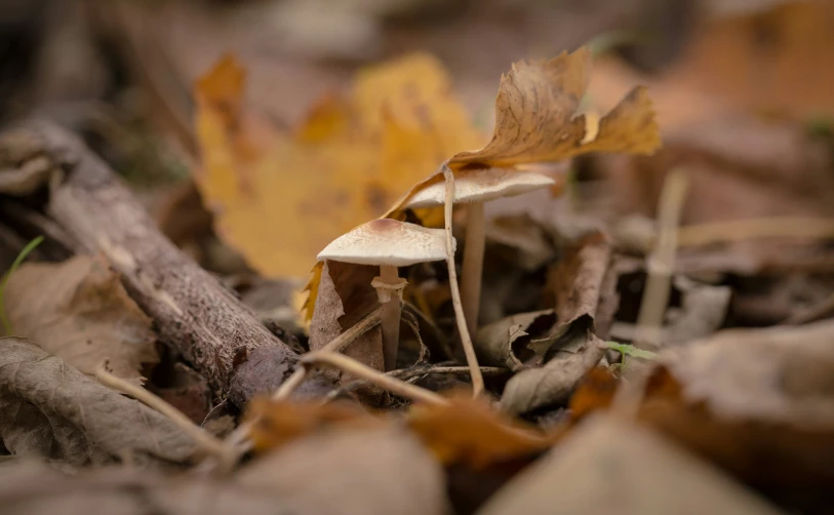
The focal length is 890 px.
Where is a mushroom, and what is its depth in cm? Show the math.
Pixel: (475, 220)
Opposite edges: (469, 330), (489, 168)
Size in pixels = √((489 - 469)² + (330 - 168)²) = 163 px
Physical size ≈ 2.5 cm
Depth = focal length · physical size / size in pixels = 890 · 2.5 / 163 = 13.7 cm
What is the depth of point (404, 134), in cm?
20.5
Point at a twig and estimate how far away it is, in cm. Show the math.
Pixel: (656, 286)
Opposite edges: (627, 416), (680, 171)
Size in pixels = √((680 - 627)² + (416 - 171)²) = 251 px
Physical size ≈ 4.7 cm
Depth = focal length · physical size / size in pixels = 890 · 4.7 / 251 = 16.7 cm
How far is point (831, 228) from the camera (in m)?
0.219
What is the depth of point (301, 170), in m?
0.222
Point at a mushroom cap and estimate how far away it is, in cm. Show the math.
Pixel: (481, 187)
Opposite edges: (405, 204), (552, 177)
Size in pixels = √((552 - 405)² + (204 - 177)²) = 149 px
Physical size ≈ 2.2 cm
Depth = focal length · physical size / size in pixels = 890 · 2.2 / 149 = 13.1 cm
